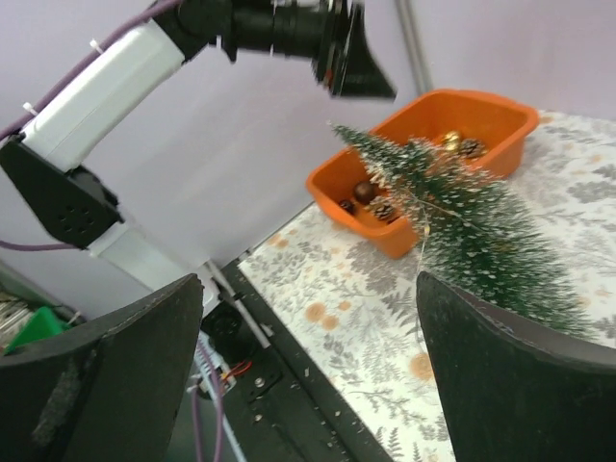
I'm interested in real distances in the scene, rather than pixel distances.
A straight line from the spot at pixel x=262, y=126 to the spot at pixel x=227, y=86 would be 11.5 cm long.
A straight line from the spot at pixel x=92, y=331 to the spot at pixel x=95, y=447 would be 2.5 cm long.
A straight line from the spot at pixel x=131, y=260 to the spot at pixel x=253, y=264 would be 37.9 cm long.
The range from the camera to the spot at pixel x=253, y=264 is 83.7 cm.
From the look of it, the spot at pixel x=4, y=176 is 63.9 cm from the camera.
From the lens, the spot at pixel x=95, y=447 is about 7.6 cm away.
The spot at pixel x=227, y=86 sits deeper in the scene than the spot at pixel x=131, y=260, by 30.0 cm.
